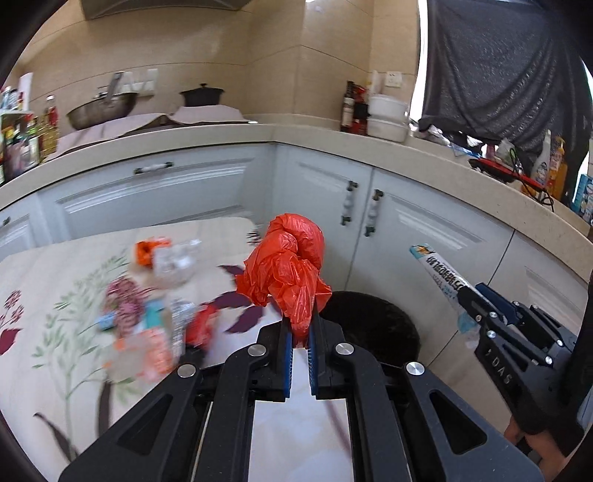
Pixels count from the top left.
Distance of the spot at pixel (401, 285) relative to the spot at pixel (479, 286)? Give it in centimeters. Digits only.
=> 35.8
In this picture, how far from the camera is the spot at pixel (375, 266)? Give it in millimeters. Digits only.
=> 555
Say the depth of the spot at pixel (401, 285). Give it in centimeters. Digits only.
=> 50.6
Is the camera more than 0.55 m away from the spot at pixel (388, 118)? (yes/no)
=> Yes
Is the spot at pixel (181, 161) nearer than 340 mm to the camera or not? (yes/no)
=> No
